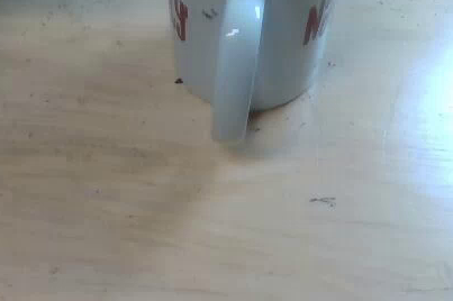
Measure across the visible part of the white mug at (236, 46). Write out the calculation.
Actual size ~ 7.4 cm
Edge pixels: (174, 46), (323, 46)
Size in pixels = 323 - 174 = 149 px
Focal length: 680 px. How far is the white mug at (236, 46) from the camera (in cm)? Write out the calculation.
Distance = focal length * actual size / size in pixels = 680 * 7.4 / 149 = 33.8 cm
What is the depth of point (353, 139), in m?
0.350
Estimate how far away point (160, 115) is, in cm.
36.0
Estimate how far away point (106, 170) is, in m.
0.343
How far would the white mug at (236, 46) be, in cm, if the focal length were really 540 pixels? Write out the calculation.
Distance = focal length * actual size / size in pixels = 540 * 7.4 / 149 = 26.8 cm
